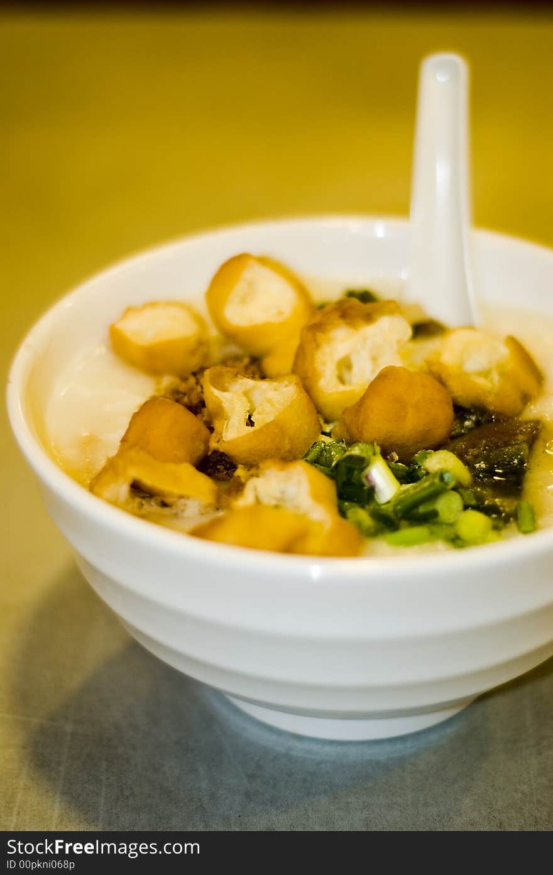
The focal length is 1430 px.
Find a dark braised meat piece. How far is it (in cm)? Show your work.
Location: (498, 451)
Endpoints: (461, 460), (538, 434)
Span in pixels = √((538 − 461)² + (460 − 434)²) = 81 px
Physical span ≈ 2.2 cm
Depth = focal length × physical span / span in pixels = 1430 × 2.2 / 81 = 38.8 cm
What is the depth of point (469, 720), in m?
0.411
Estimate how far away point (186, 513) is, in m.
0.370
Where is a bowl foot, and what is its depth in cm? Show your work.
Location: (347, 725)
Endpoints: (227, 697), (465, 706)
Span in pixels = √((465 − 227)² + (706 − 697)²) = 238 px
Physical span ≈ 6.6 cm
Depth = focal length × physical span / span in pixels = 1430 × 6.6 / 238 = 39.7 cm
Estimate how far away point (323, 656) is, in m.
0.340
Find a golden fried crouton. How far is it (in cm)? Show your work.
Location: (278, 531)
Endpoints: (193, 529), (361, 541)
Span in pixels = √((361 − 193)² + (541 − 529)²) = 168 px
Physical span ≈ 4.1 cm
Depth = focal length × physical span / span in pixels = 1430 × 4.1 / 168 = 34.9 cm
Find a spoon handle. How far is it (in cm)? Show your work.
Location: (441, 193)
Endpoints: (441, 54), (441, 320)
Span in pixels = 320 − 54 = 266 px
Physical span ≈ 9.1 cm
Depth = focal length × physical span / span in pixels = 1430 × 9.1 / 266 = 48.9 cm
